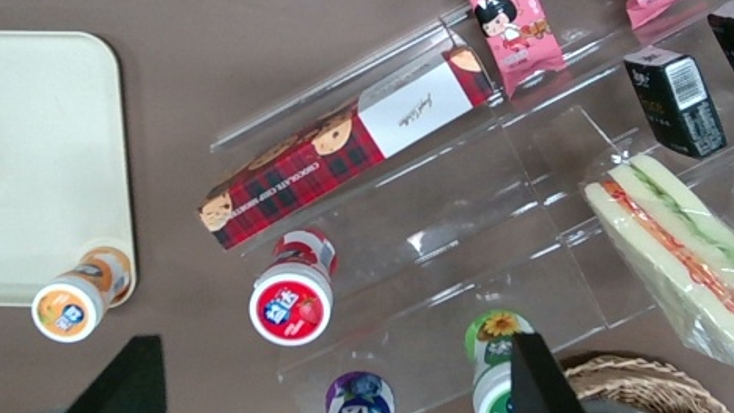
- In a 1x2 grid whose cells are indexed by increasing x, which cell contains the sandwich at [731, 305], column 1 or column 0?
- column 1
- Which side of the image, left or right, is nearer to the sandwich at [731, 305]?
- right
